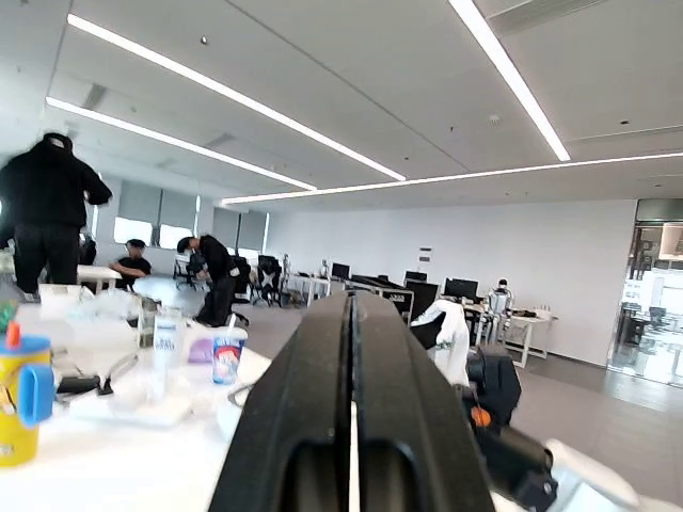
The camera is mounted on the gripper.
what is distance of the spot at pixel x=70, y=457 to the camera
22.1 inches, roughly.
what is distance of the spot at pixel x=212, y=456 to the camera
24.4 inches, roughly.
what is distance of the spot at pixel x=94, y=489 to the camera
19.5 inches, roughly.
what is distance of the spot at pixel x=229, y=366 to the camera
36.7 inches, roughly.
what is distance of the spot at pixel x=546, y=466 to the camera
10.1 inches, roughly.
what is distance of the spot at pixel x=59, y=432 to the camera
24.7 inches, roughly.
